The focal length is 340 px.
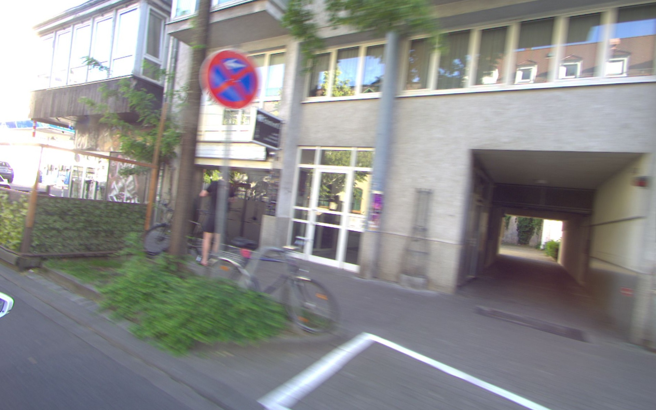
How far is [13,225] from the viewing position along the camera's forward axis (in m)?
5.34

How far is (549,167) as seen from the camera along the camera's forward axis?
25.0ft

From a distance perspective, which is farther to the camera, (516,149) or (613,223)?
(613,223)

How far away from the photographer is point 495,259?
15.5m

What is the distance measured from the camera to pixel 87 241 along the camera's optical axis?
584 cm

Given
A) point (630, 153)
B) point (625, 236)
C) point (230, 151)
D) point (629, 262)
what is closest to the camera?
point (630, 153)

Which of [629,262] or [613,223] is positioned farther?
[613,223]

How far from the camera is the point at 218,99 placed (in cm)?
348

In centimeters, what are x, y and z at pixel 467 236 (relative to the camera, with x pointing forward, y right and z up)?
(760, 311, -48)

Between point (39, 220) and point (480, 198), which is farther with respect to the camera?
point (480, 198)

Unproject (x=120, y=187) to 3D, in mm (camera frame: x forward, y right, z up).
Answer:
(12433, -7716, 959)

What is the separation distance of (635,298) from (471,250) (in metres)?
3.19

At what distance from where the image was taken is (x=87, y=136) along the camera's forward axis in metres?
14.3

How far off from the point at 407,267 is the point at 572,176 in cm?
476

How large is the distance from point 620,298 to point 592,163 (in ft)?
8.20

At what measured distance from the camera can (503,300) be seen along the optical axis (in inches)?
271

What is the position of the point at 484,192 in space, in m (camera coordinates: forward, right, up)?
(9.27, 4.25, 0.57)

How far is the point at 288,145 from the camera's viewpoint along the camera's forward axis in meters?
8.76

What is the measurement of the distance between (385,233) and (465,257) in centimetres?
185

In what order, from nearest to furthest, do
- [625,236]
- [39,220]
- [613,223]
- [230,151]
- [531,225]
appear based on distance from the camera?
[39,220], [625,236], [613,223], [230,151], [531,225]

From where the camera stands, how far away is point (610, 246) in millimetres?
7613

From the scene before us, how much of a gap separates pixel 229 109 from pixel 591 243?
10.9m

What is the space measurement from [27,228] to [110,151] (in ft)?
30.9
